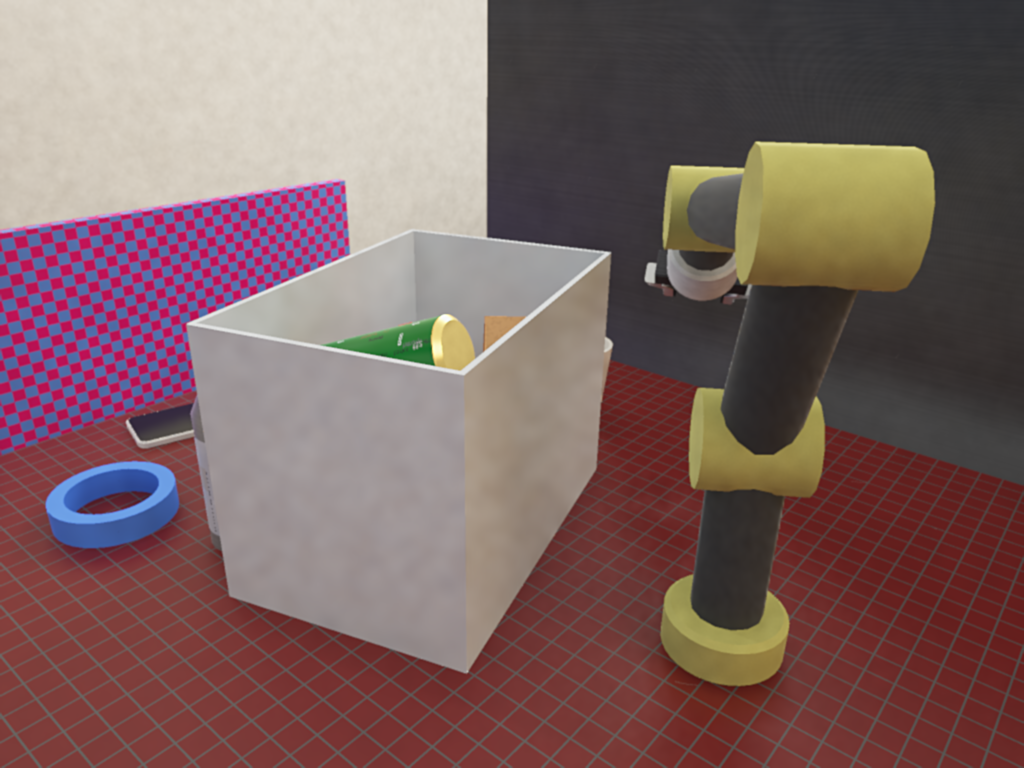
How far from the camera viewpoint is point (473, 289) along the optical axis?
30.07 inches

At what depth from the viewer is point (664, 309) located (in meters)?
1.117

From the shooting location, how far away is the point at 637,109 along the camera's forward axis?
3.447ft

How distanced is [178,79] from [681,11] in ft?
9.868

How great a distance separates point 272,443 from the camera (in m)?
0.526

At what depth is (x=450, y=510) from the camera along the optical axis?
1.603 feet

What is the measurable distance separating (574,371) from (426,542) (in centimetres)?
21.6

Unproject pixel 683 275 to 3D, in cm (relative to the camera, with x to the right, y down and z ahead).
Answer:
(15.1, -9.5, 69.7)

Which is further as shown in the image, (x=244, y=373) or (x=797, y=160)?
(x=244, y=373)

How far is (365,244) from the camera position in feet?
13.911

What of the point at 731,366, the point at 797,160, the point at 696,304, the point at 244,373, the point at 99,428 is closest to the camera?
the point at 797,160

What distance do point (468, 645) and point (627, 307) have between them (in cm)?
71.6

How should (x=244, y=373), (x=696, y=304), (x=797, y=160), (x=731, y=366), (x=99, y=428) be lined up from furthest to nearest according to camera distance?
(x=696, y=304), (x=99, y=428), (x=244, y=373), (x=731, y=366), (x=797, y=160)

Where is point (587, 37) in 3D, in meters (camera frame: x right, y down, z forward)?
(0.101, -0.465, 1.066)

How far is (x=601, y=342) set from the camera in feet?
2.376

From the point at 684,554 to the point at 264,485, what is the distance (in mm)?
344

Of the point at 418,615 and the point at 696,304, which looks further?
the point at 696,304

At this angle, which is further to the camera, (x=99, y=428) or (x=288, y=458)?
(x=99, y=428)

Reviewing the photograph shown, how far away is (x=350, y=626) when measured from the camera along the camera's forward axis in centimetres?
56.5

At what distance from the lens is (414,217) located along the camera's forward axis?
173.11 inches

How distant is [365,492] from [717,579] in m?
0.236

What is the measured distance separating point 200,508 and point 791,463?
51.4 centimetres

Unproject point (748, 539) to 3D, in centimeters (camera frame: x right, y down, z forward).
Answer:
(14.9, 9.8, 49.9)
